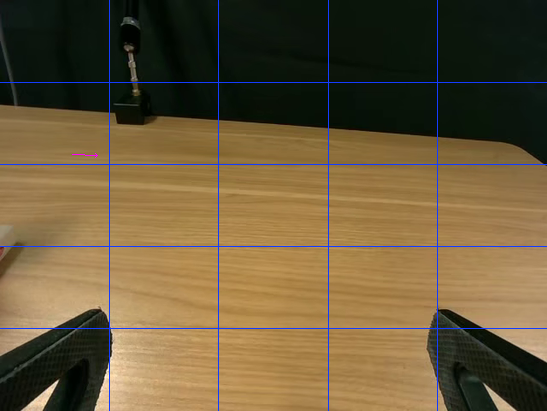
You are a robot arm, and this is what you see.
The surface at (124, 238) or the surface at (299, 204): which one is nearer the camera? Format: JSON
{"estimate": "surface at (124, 238)"}
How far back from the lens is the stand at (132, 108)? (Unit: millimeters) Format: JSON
{"estimate_mm": 550}
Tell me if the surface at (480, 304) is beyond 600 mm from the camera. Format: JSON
{"estimate": false}
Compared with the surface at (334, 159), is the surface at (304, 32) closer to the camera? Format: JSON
{"estimate": false}
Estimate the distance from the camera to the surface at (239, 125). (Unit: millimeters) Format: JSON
{"estimate_mm": 590}
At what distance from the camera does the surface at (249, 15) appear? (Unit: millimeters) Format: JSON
{"estimate_mm": 605}
